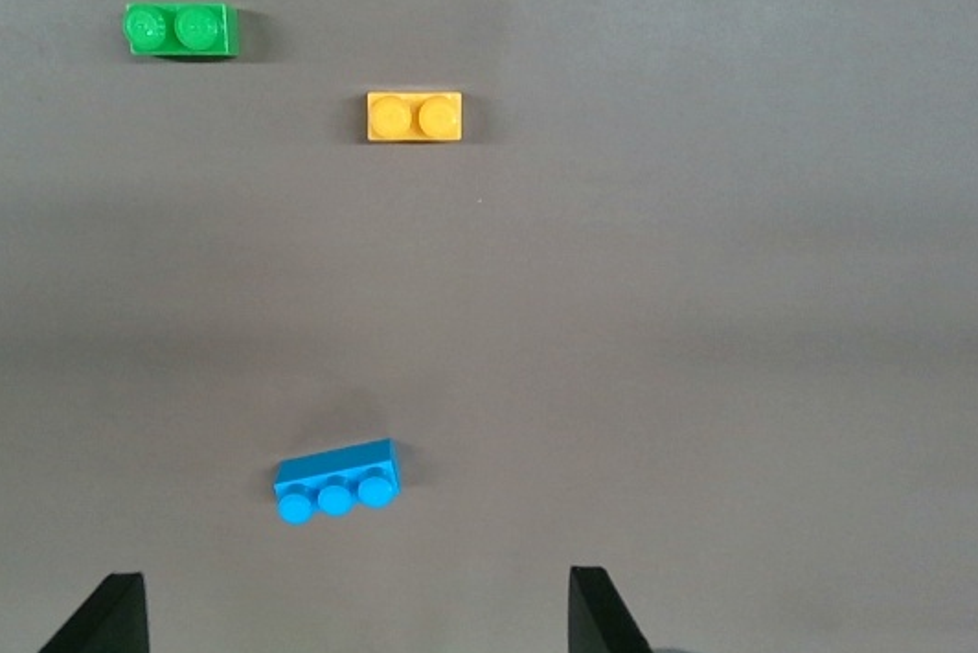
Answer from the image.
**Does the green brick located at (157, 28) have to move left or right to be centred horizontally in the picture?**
right

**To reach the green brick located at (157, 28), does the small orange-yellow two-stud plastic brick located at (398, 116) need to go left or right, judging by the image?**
left

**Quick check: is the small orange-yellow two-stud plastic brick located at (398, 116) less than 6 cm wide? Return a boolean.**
true

